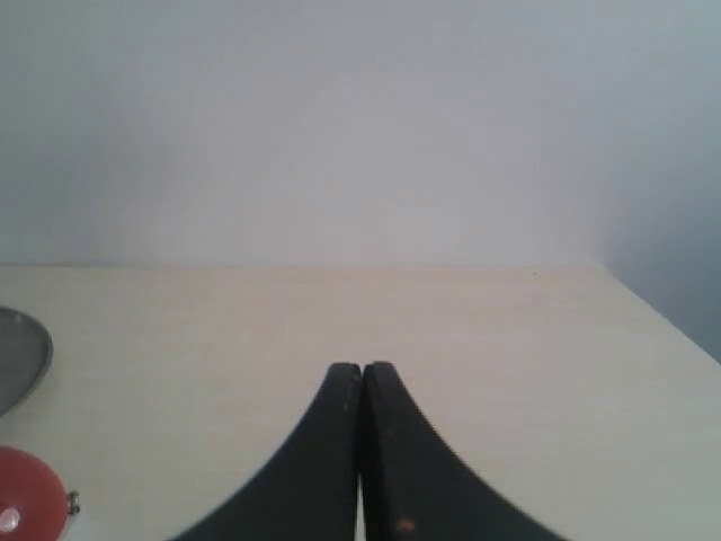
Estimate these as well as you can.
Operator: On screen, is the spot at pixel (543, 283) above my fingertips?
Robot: Yes.
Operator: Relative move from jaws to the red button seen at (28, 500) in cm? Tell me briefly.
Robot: Approximately 11.2cm left, 7.2cm down and 4.7cm forward.
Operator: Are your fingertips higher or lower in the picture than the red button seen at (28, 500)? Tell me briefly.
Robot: The fingertips are higher in the picture.
